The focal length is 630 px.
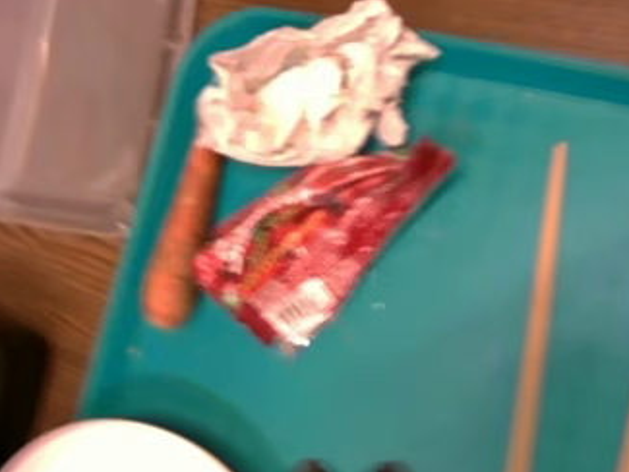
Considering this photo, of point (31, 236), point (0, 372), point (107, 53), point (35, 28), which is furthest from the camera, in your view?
point (31, 236)

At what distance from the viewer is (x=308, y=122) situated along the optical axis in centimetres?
30.2

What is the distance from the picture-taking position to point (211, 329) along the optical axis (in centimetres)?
34.5

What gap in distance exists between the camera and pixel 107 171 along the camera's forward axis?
35.7 centimetres

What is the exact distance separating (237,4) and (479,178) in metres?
0.176

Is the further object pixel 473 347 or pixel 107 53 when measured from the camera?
pixel 107 53

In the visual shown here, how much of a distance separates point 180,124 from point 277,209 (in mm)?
89

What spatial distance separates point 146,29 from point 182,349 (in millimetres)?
181

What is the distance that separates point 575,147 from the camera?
0.285 m

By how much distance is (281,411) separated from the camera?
32.4 cm

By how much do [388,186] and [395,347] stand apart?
3.12 inches

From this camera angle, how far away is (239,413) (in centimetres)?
33.3

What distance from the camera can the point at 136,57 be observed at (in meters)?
0.358

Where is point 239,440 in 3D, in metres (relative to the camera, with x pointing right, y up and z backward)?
(-0.040, -0.109, -0.331)

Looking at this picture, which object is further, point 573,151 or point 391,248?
point 391,248

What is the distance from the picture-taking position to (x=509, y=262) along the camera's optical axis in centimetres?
28.9

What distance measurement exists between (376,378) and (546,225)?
0.110m

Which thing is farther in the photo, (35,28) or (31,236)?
(31,236)

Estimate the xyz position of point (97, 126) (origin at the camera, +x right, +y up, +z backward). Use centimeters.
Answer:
(-11.2, 5.6, -33.5)

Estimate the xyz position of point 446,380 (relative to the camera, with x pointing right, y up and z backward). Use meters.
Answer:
(0.063, -0.069, -0.294)

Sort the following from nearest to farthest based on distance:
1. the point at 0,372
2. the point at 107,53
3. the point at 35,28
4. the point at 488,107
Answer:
the point at 35,28 → the point at 488,107 → the point at 107,53 → the point at 0,372

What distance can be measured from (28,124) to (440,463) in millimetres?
242

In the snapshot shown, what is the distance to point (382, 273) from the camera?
312 mm
